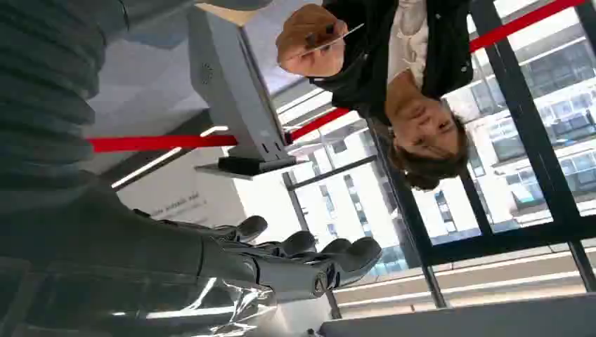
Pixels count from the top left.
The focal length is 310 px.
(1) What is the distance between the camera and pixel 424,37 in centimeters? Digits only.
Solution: 84.4
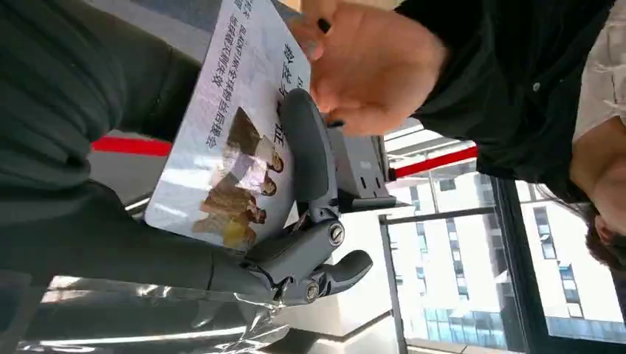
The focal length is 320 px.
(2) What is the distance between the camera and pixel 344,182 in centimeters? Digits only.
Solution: 128.0
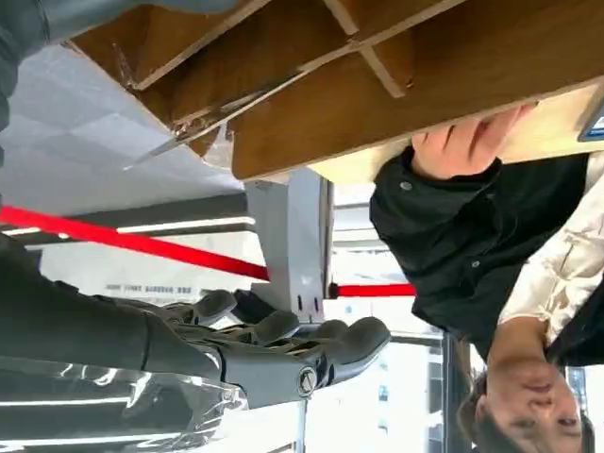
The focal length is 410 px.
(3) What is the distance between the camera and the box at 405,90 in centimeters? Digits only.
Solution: 14.5
